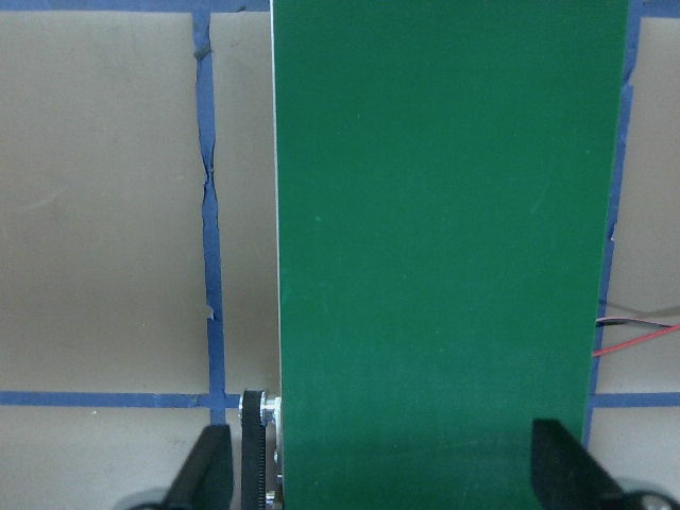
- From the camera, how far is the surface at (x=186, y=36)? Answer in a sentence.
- The distance between the lens and the surface at (x=186, y=36) is 273 mm.
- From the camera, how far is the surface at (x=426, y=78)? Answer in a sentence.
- The distance between the lens and the surface at (x=426, y=78) is 211 mm.
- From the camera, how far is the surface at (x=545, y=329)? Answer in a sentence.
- The distance between the lens and the surface at (x=545, y=329) is 232 mm.
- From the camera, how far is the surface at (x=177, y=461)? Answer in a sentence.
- The distance between the lens and the surface at (x=177, y=461) is 327 mm.
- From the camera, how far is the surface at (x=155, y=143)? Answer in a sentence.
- The distance between the lens and the surface at (x=155, y=143) is 285 mm.
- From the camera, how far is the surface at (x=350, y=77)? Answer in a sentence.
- The distance between the lens and the surface at (x=350, y=77) is 210 mm.
